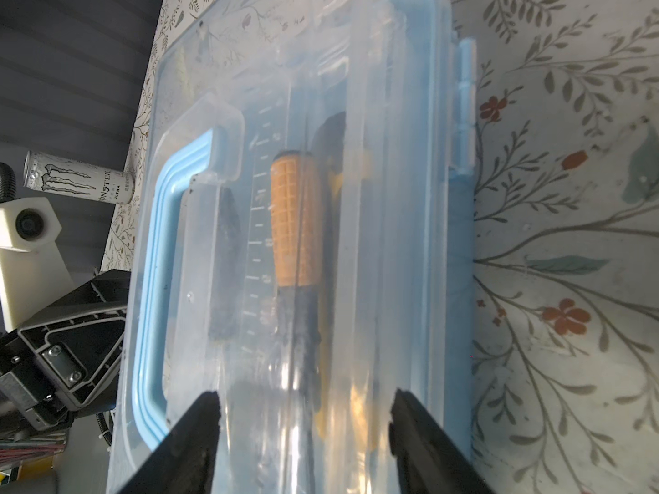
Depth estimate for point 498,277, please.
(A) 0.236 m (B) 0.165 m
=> B
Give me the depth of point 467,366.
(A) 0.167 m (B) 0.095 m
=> A
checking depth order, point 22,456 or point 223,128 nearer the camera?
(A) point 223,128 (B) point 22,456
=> A
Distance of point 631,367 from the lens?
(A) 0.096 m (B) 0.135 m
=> B
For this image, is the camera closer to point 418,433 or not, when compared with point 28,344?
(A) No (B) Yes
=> B
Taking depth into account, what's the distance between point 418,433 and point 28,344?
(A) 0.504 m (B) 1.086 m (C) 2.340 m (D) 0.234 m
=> D
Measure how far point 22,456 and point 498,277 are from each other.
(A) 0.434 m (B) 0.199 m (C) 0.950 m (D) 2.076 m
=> C
